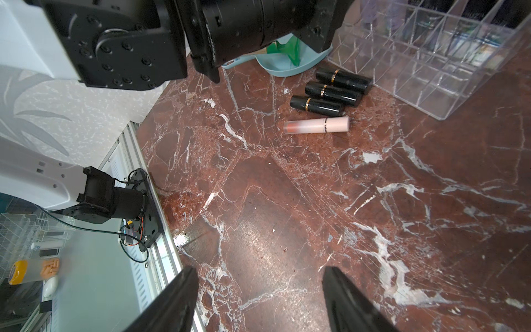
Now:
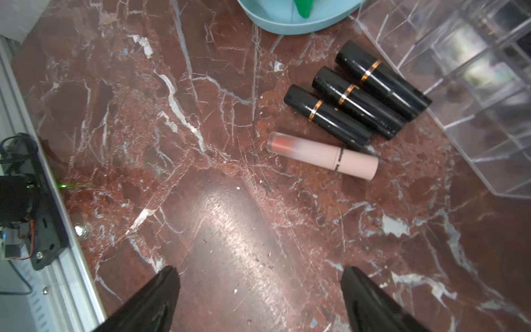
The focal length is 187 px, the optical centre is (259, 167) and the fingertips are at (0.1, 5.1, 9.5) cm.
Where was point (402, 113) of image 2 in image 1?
[358, 90]
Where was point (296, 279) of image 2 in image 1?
[313, 210]
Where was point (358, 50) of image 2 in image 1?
[326, 68]
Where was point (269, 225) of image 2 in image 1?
[291, 180]
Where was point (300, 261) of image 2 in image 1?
[314, 197]
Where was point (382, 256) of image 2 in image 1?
[367, 178]
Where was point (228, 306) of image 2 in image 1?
[270, 242]
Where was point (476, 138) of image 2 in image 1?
[406, 89]
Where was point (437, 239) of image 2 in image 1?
[401, 157]
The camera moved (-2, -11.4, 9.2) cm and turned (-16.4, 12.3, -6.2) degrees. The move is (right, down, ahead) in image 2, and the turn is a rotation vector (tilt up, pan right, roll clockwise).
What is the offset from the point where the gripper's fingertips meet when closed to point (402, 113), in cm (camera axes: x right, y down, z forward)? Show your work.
In image 1: (358, 90)
Lens distortion: small, but non-square pixels can throw off triangulation
Estimated depth ≈ 14.7 cm
Right of the camera ≈ 11.3 cm
Down from the camera ≈ -4.0 cm
From the fingertips = (right, down, depth) − fingertips = (11.3, -4.0, 14.7) − (0.1, 5.1, 9.5) = (11.2, -9.1, 5.2) cm
Between the fingers? no
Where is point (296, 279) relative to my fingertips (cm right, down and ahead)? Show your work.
In image 1: (313, 210)
Lens distortion: small
Without the rotation = (313, 210) rotated by (16.4, -12.3, 6.2) degrees = (269, 158)
Disparity in y = 158 − 279 = -121 px
Pixels from centre = 158 − 167 = -9 px
Depth = (focal length × move down − pixels from centre × move ahead) / disparity = (187 × (-11.4) − (-9) × 9.2) / (-121) = (-2131.8 − (-82.8)) / (-121) = -2049 / (-121) = 16.9 cm
Right of the camera ≈ 3.4 cm
Down from the camera ≈ 9.5 cm
From the fingertips = (right, down, depth) − fingertips = (3.4, 9.5, 16.9) − (0.1, 5.1, 9.5) = (3.3, 4.4, 7.4) cm
Between the fingers? no
